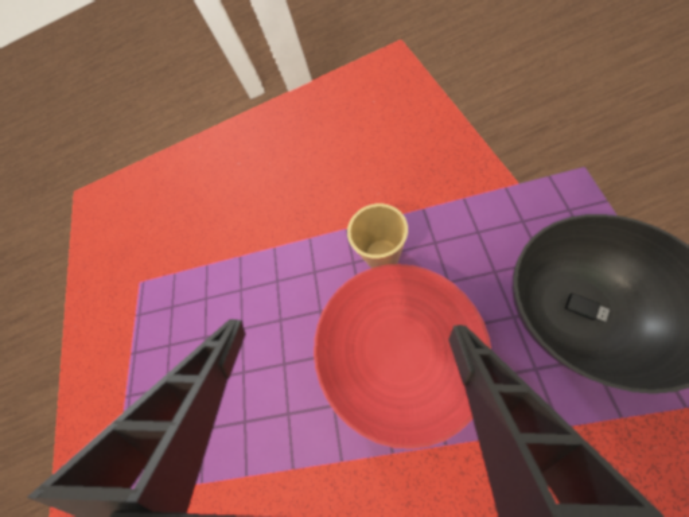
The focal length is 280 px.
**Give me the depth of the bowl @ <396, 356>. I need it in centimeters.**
32.5 centimeters

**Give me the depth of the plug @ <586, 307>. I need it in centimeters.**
29.7 centimeters

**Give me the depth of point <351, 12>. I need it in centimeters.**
198.1 centimeters

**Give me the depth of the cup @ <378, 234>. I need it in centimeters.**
37.1 centimeters

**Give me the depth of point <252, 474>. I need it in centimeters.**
31.5 centimeters

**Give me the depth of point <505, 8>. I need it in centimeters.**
168.3 centimeters

